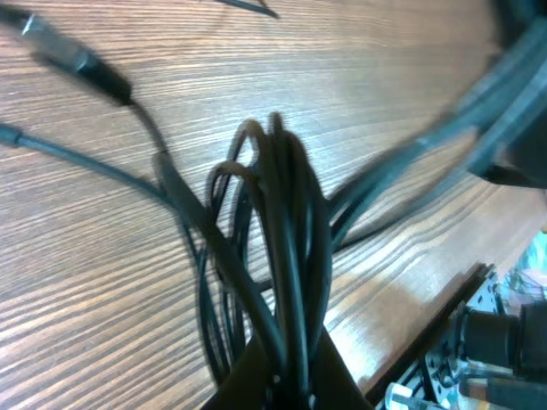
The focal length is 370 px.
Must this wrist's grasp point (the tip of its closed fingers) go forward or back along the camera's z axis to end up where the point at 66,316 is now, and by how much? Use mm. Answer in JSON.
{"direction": "forward", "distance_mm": 128}

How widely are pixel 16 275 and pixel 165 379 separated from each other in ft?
0.376

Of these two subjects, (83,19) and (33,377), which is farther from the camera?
(83,19)

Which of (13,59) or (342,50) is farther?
(342,50)

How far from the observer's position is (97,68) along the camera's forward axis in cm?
24.5

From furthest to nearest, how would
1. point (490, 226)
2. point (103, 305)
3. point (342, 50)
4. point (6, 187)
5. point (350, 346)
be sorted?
point (490, 226)
point (342, 50)
point (350, 346)
point (103, 305)
point (6, 187)

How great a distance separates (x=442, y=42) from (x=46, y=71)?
20.81 inches

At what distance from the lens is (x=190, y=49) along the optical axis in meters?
0.287

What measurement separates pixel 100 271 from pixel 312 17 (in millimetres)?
306

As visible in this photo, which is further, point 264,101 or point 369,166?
point 369,166

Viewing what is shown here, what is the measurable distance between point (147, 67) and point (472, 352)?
46.2cm

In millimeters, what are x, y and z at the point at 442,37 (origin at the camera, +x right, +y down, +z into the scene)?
(257, -255, 543)

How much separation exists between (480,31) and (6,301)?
29.85 inches

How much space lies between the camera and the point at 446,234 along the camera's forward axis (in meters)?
0.501

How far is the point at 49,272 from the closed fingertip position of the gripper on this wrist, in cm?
18.3

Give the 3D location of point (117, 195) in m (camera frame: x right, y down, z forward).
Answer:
(-0.101, -0.006, 0.246)

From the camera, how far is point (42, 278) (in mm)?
218

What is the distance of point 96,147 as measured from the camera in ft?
0.790

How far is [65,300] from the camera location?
0.224 m

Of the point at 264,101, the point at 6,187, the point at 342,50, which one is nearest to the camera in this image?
the point at 6,187

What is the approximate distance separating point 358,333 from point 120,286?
0.242 m

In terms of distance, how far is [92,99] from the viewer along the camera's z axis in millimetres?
242

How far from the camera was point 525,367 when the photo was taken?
37.1 cm

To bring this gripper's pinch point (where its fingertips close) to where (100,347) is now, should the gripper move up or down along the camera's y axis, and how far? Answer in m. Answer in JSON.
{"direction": "down", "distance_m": 0.054}

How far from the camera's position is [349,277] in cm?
37.4

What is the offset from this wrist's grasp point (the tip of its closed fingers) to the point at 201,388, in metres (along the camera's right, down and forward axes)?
(-0.057, 0.099, 0.174)

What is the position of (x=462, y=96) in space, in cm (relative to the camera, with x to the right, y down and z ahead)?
(29.9, -17.2, 56.6)
